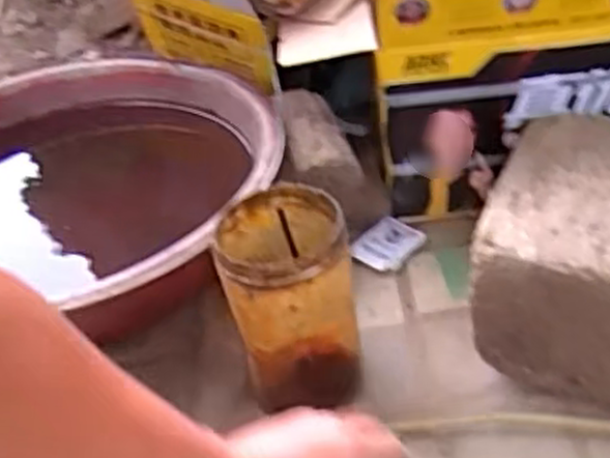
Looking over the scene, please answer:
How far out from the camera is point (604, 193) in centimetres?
63.0

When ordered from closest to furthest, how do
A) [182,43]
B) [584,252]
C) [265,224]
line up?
[584,252]
[265,224]
[182,43]

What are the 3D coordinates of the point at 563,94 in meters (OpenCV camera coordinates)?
(0.255, -0.132, 0.762)

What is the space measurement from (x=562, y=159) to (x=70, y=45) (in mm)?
860

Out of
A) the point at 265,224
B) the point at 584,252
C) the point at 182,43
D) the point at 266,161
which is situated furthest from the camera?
the point at 182,43

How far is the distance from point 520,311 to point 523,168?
13.4 cm

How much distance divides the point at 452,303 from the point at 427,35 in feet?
0.823

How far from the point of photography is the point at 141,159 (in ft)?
4.739

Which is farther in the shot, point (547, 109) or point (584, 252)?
point (547, 109)

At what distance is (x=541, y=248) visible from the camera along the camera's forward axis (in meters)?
0.584

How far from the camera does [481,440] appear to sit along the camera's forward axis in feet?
2.080

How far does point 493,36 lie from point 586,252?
25.0 centimetres

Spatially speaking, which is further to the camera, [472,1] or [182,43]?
[182,43]

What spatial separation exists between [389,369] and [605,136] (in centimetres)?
28.1

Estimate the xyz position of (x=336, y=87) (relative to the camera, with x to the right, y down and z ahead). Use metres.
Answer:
(0.042, -0.183, 1.024)

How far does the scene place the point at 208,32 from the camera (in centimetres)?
92.7

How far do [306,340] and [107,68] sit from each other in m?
0.463

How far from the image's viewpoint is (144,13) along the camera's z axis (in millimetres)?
972

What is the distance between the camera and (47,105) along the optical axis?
3.053 ft

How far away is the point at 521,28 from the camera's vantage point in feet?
2.361

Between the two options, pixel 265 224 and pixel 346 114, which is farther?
pixel 346 114

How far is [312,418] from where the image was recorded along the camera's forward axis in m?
0.529

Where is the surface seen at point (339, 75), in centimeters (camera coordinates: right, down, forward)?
(4.5, -19.6, 100.7)
